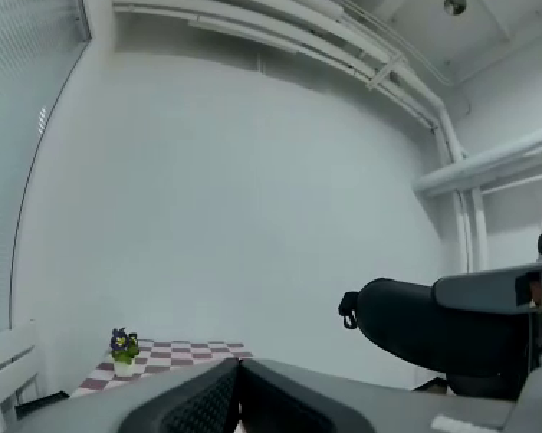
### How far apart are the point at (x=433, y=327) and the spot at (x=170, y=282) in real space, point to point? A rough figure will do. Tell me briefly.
That's roughly 102 cm.

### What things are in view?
A potted flower, a checkered tablecloth, white slatted furniture, white pipes, and black and grey equipment are in view.

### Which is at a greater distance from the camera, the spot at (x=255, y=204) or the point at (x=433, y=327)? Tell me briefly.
Farther: the spot at (x=255, y=204)

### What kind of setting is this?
An indoor room with white walls

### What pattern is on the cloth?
It has a checkered pattern of white and dull purple-red squares.

